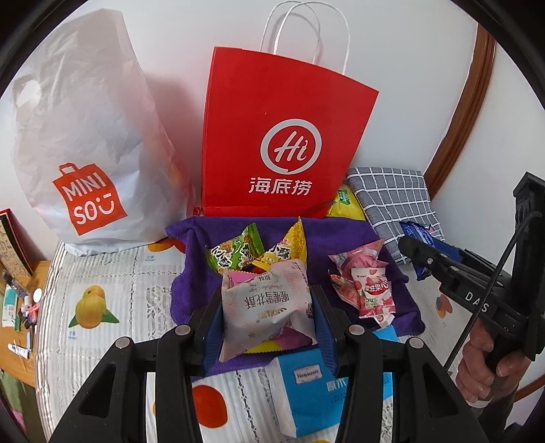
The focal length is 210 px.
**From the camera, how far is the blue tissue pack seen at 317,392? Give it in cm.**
~14.8 cm

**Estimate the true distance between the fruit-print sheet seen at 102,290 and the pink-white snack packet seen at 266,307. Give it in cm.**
~25.9 cm

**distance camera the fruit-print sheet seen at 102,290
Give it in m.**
~0.216 m

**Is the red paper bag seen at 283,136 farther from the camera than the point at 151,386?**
yes

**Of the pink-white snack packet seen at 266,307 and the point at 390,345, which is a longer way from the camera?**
the pink-white snack packet seen at 266,307

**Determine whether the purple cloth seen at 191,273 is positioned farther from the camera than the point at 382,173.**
no

